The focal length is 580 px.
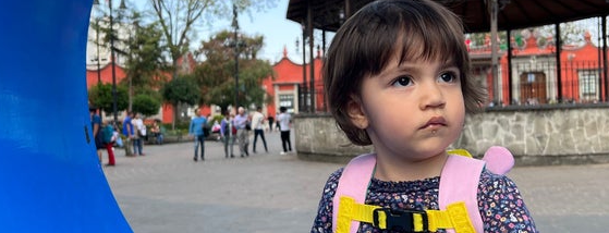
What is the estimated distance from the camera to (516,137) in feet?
35.8

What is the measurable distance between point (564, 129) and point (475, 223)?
1058 centimetres

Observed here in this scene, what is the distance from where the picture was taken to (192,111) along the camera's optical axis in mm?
45207

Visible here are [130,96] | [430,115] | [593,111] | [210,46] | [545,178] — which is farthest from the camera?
[210,46]

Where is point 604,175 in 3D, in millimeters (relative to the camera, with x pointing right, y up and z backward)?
(4633, -918, -8861)

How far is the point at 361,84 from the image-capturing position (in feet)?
4.47

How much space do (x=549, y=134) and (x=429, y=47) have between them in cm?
1050

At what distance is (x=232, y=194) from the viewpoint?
8.01 m

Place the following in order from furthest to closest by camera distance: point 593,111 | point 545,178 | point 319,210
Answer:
1. point 593,111
2. point 545,178
3. point 319,210

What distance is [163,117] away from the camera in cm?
4572

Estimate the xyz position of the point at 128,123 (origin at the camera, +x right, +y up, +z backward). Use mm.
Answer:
(-5219, -210, -17409)

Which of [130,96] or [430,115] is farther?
[130,96]

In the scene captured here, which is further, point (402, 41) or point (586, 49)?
point (586, 49)

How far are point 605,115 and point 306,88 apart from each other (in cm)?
691

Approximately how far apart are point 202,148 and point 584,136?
30.5ft

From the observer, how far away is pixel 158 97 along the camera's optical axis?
3760 centimetres

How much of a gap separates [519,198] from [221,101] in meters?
38.5

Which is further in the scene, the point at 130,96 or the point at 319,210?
the point at 130,96

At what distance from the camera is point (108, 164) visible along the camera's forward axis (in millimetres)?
14840

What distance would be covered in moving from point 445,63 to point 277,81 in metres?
42.3

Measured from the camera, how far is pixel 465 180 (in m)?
1.31

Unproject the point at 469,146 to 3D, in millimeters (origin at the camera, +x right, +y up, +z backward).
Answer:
(3163, -576, -11098)

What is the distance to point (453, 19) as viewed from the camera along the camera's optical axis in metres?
1.36
